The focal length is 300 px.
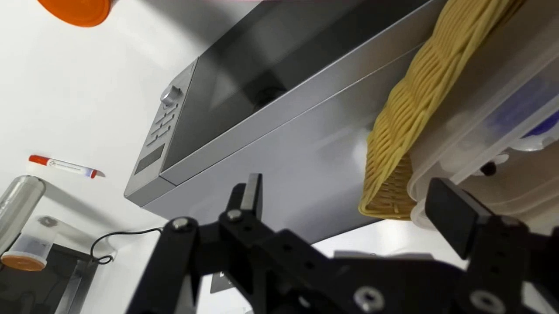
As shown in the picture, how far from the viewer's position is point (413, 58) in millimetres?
209

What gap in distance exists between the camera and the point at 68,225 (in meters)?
0.917

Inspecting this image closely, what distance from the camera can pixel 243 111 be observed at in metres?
0.268

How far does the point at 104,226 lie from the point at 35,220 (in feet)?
0.622

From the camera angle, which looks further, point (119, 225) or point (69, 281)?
point (69, 281)

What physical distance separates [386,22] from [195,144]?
197 mm

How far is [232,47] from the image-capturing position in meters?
0.388

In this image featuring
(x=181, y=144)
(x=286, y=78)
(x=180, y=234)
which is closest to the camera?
(x=180, y=234)

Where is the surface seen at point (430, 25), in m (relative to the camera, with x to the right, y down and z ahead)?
(0.100, -0.084, 0.192)

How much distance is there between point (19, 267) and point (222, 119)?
2.990 ft

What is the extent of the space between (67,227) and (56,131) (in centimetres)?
46.0

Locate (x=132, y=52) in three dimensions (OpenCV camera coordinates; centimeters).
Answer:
(-23.1, -16.8, 48.4)

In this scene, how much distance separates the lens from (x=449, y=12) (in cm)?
16.8

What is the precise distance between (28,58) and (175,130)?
0.342m

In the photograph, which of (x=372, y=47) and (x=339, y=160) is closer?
(x=372, y=47)

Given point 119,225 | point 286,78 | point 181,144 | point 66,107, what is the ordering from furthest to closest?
point 119,225 → point 66,107 → point 181,144 → point 286,78

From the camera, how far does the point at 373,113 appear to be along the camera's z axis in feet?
0.815

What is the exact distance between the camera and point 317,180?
1.045 feet

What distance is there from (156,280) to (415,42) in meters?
0.206

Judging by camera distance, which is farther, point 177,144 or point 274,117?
point 177,144

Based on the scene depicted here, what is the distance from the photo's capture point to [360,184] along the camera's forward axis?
1.073 ft

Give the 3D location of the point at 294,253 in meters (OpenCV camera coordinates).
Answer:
(0.006, 0.029, 0.090)

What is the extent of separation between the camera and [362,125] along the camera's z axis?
0.259 meters
